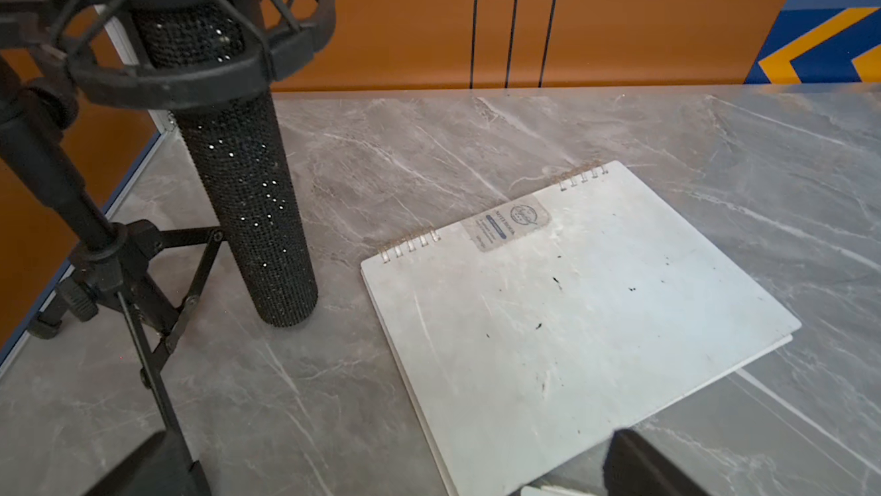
end effector tip to the label at (514, 219) distance - 24 centimetres.
end effector tip to the smaller white notebook at (567, 310) distance - 20 centimetres.
